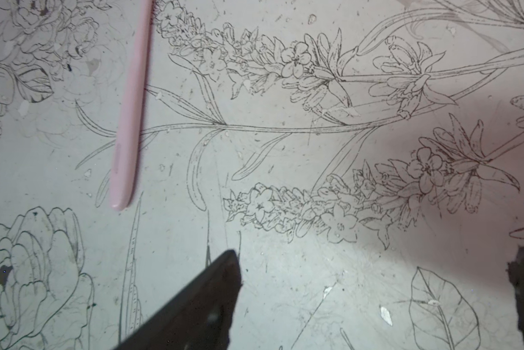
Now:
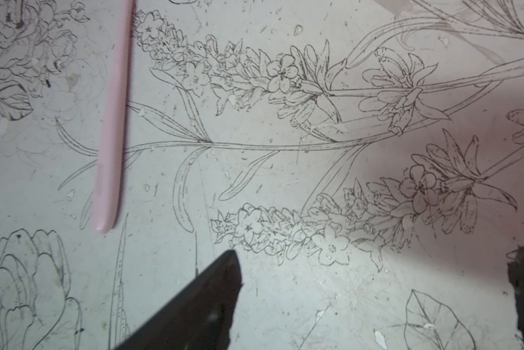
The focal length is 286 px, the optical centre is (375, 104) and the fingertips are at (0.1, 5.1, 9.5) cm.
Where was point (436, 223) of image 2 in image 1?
[441, 203]
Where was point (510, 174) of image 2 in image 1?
[513, 157]
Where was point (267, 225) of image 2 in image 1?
[278, 204]
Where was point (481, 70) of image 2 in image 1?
[486, 58]
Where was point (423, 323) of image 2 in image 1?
[428, 299]
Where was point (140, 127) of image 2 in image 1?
[157, 110]
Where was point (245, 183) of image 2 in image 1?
[258, 164]
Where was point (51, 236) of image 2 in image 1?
[67, 213]
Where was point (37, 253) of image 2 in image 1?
[53, 230]
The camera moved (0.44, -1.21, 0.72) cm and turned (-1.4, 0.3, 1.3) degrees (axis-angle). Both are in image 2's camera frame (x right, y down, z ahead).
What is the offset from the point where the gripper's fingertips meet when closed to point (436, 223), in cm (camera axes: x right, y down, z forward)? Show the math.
Match in image 1: (441, 203)
Lens distortion: small
Corrected for the turn = (441, 203) rotated by (1.4, -0.3, -1.3) degrees = (441, 194)
Parallax in y = 194 - 223 = -29 px
Pixels from centre = 194 - 104 = 90 px
Depth = (focal length * move down - pixels from centre * move ahead) / parallax = (286 * (-1.21) - 90 * 0.72) / (-29) = (-346.06 - 64.8) / (-29) = -410.86 / (-29) = 14.2 cm
Right of the camera: about 3.0 cm
Down from the camera: about 5.5 cm
From the fingertips = (right, down, depth) - fingertips = (3.0, 5.5, 14.2) - (0.1, 5.1, 9.5) = (2.9, 0.4, 4.7) cm
Between the fingers? no
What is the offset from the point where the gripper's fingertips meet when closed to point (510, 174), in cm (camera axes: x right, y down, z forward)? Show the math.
Match in image 1: (513, 157)
Lens distortion: small
Corrected for the turn = (513, 157) rotated by (1.4, -0.3, -1.3) degrees = (512, 147)
Parallax in y = 147 - 174 = -27 px
Pixels from centre = 147 - 104 = 43 px
Depth = (focal length * move down - pixels from centre * move ahead) / parallax = (286 * (-1.21) - 43 * 0.72) / (-27) = (-346.06 - 30.96) / (-27) = -377.02 / (-27) = 14.0 cm
Right of the camera: about 6.6 cm
Down from the camera: about 3.2 cm
From the fingertips = (right, down, depth) - fingertips = (6.6, 3.2, 14.0) - (0.1, 5.1, 9.5) = (6.5, -1.9, 4.5) cm
Between the fingers? no
